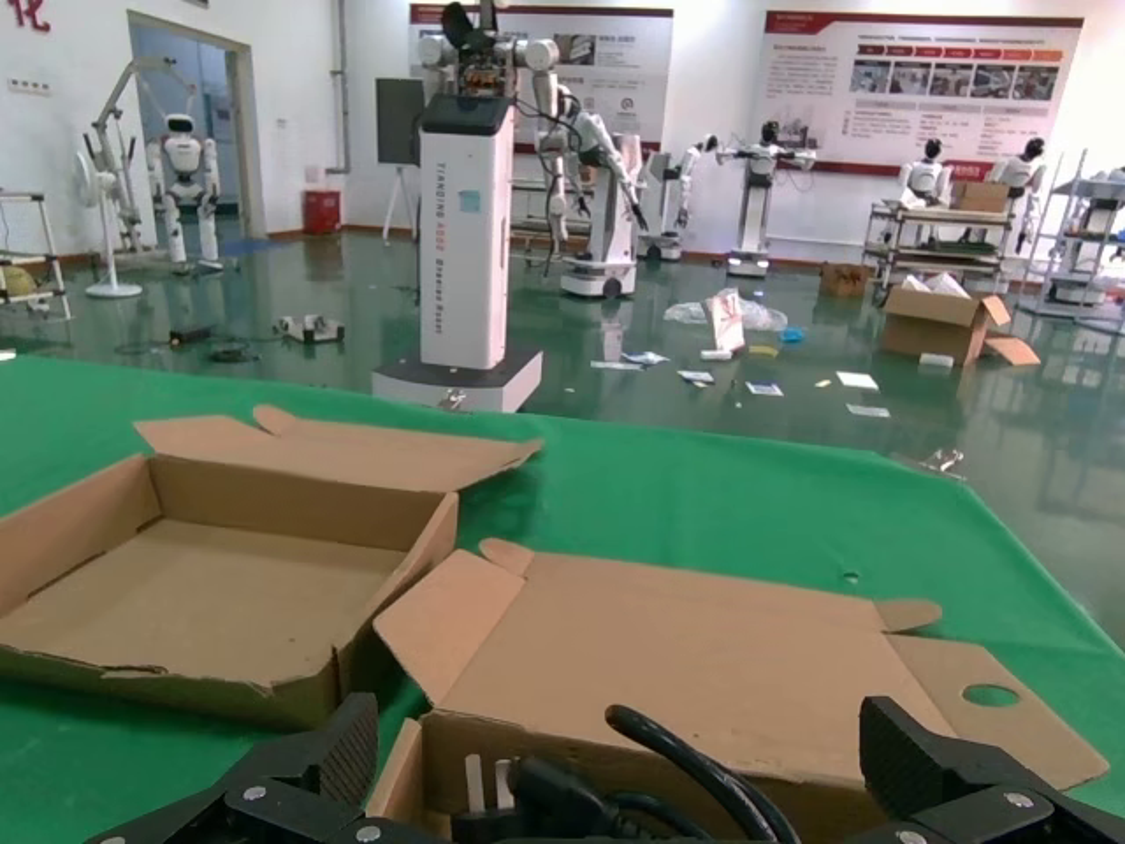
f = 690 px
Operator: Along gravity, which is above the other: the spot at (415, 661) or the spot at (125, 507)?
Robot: the spot at (415, 661)
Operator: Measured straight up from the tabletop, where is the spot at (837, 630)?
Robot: 0.7 inches
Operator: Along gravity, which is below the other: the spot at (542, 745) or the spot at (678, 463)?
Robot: the spot at (678, 463)
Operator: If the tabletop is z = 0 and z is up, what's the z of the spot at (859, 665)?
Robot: 1.0 inches
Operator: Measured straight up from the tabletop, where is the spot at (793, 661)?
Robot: 1.0 inches
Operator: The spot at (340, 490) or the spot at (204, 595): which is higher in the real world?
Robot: the spot at (340, 490)
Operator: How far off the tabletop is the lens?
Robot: 10.4 inches
